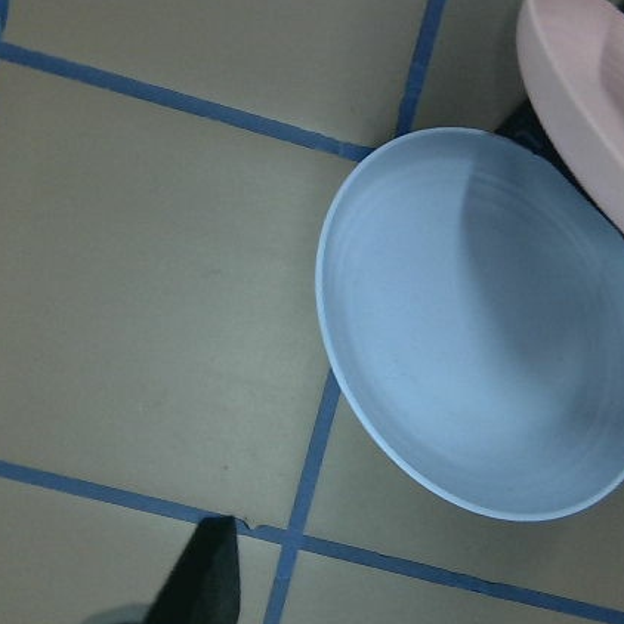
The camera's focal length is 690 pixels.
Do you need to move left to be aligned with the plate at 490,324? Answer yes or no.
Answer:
no
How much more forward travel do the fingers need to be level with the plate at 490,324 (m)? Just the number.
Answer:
0.223
